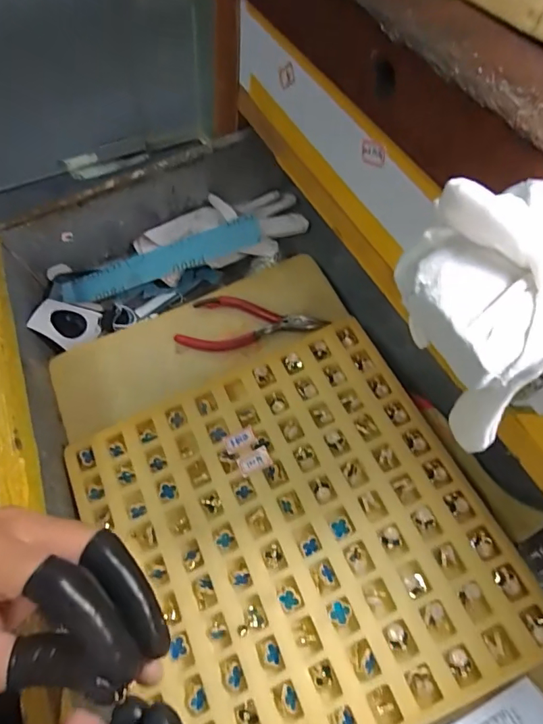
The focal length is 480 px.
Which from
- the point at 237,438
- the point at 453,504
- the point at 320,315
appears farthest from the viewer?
the point at 320,315

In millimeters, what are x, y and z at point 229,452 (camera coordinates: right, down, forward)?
(-32, 67, 359)

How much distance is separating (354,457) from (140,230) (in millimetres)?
315

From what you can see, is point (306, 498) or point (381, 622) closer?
point (381, 622)

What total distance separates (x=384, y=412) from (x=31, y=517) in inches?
9.48

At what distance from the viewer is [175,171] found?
45.8cm

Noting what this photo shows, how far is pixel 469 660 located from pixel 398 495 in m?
0.100

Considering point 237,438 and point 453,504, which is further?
point 237,438

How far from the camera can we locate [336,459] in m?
0.347

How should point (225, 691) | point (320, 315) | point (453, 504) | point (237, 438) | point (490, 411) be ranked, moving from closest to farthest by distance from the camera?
point (490, 411) → point (225, 691) → point (453, 504) → point (237, 438) → point (320, 315)

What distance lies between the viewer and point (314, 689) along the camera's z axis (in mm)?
285

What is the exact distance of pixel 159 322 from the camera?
45.2 cm

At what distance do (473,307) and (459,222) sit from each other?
3.0cm

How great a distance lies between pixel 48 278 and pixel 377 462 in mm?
374

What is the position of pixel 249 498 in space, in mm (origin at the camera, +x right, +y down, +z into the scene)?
(-16, 98, 343)

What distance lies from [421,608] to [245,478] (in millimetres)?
140

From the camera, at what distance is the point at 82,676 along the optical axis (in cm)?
21.4

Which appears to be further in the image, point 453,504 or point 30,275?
point 30,275

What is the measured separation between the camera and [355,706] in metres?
0.276

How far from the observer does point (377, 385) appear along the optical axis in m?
0.373

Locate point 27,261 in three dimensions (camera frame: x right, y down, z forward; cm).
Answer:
(-23.8, -9.8, 46.8)

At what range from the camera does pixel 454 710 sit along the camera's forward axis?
27.2 centimetres

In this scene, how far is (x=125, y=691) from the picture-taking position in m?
0.209
